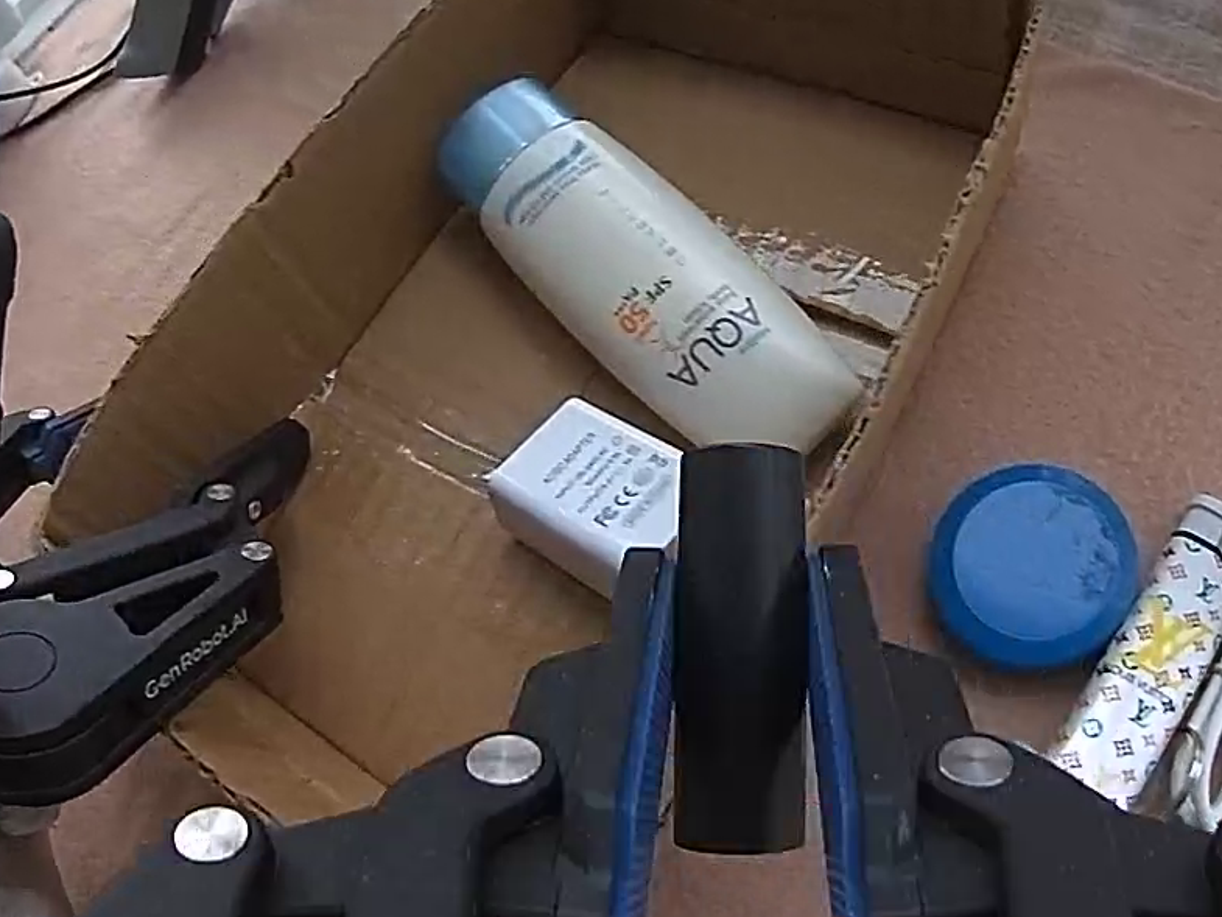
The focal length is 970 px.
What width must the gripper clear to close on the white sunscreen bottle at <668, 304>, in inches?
That'd be about 1.8 in.
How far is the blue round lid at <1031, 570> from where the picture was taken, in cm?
I'd estimate 20.6 cm.
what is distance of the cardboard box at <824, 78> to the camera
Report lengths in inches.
Estimated at 11.8 in.
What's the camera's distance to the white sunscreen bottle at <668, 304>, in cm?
Roughly 23.6 cm.
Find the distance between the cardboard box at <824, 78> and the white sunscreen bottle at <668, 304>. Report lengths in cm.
Straight line: 10.7 cm.
